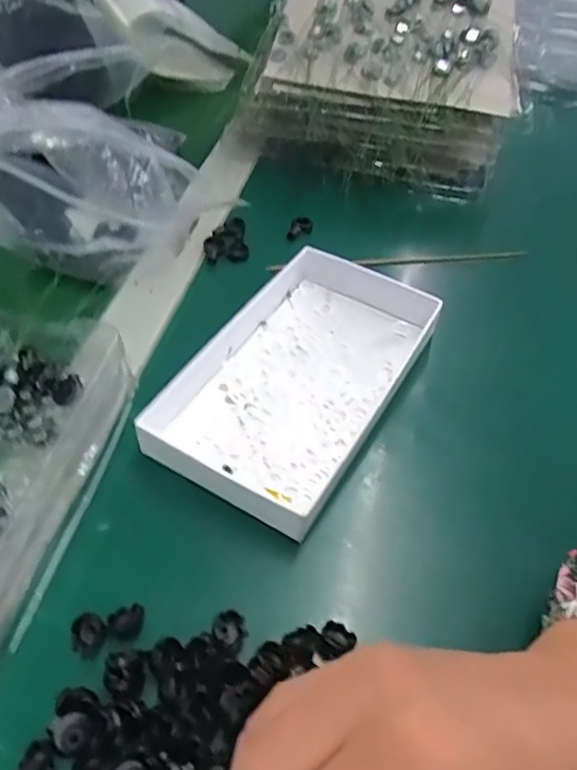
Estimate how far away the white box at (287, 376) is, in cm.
34.5
